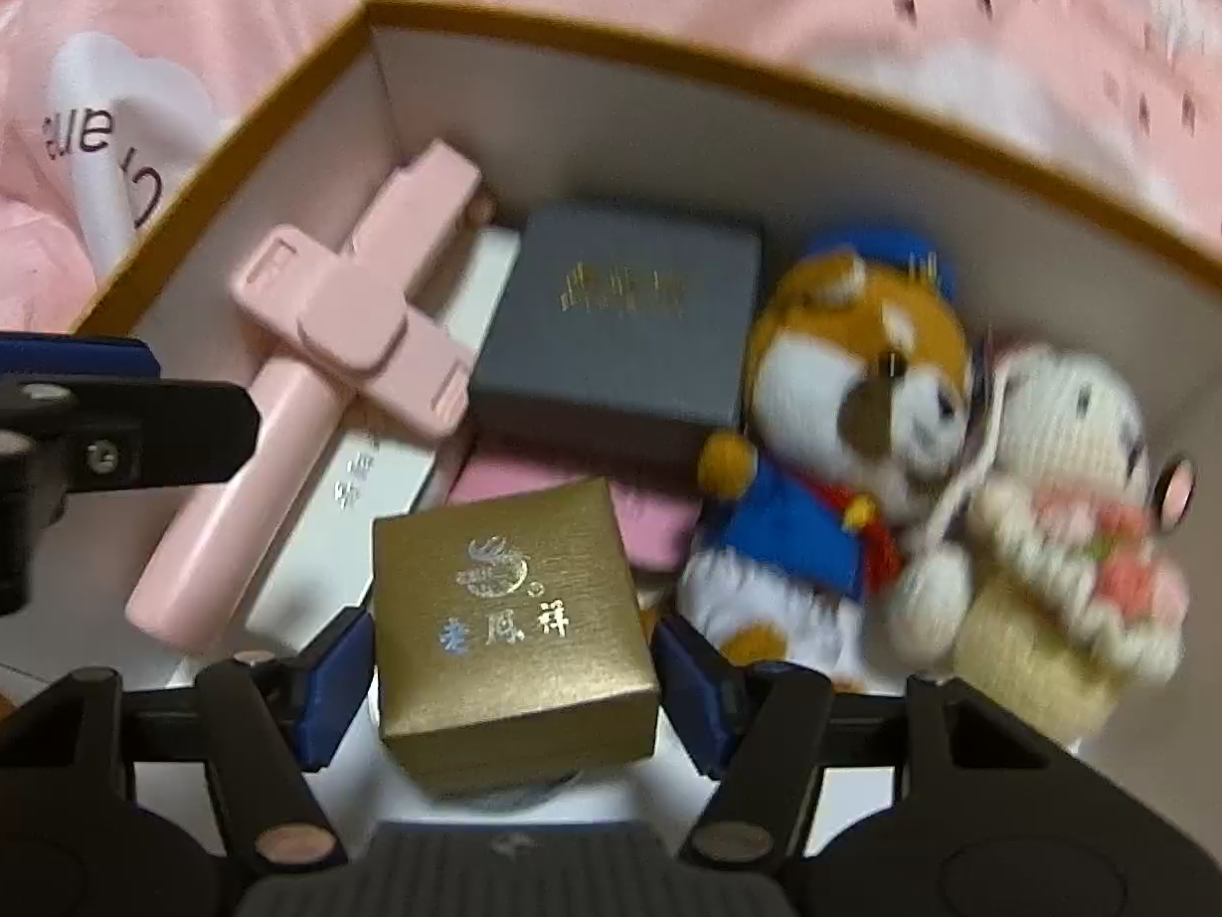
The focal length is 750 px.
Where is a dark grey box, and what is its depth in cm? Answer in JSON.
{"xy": [616, 320], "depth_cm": 19.7}
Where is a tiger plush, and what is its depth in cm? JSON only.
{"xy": [839, 459], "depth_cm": 16.3}
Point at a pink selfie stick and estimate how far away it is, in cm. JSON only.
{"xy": [338, 338], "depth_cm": 18.9}
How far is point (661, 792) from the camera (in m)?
0.186
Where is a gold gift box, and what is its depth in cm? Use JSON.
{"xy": [515, 627], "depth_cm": 13.3}
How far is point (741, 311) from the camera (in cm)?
19.0
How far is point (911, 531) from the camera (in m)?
0.174
